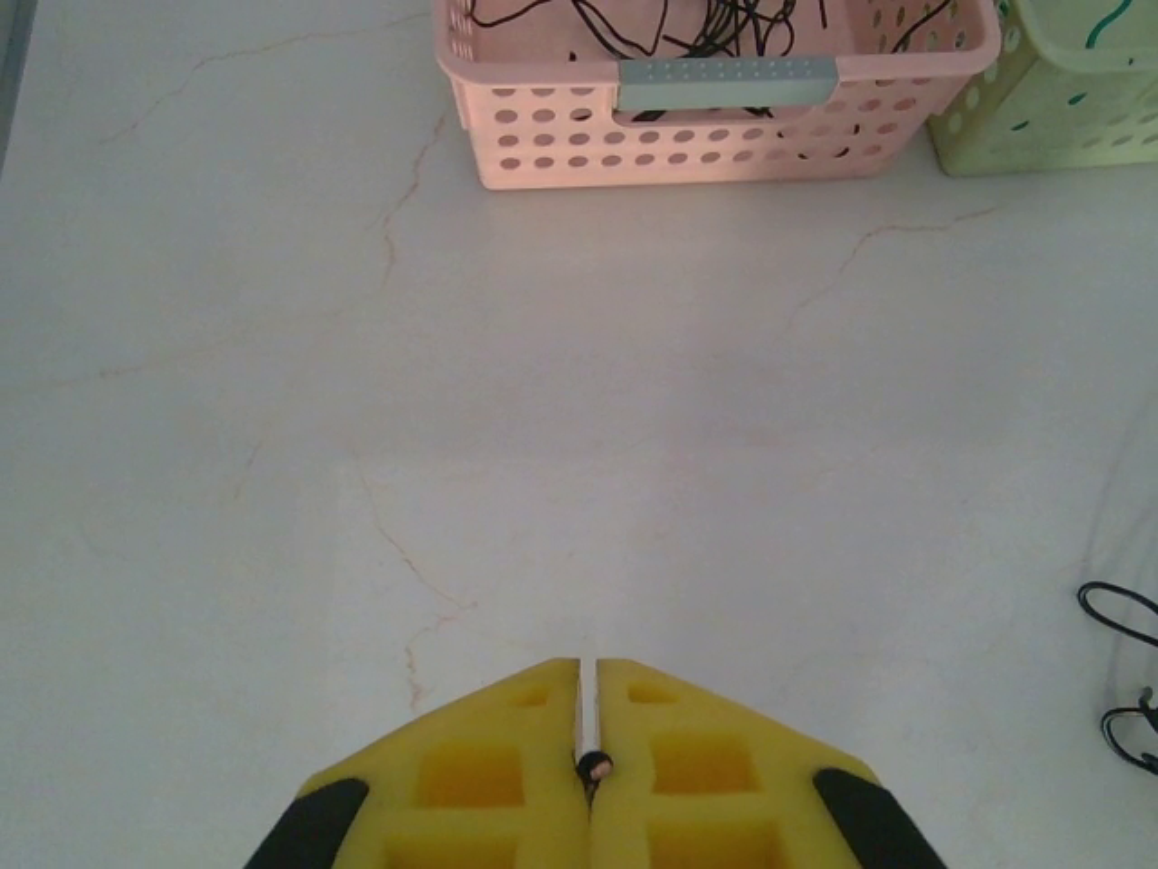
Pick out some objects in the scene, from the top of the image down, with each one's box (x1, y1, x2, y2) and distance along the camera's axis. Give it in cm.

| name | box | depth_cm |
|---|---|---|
| pink plastic basket | [432, 0, 1001, 188] | 26.6 |
| green plastic basket | [930, 0, 1158, 176] | 27.2 |

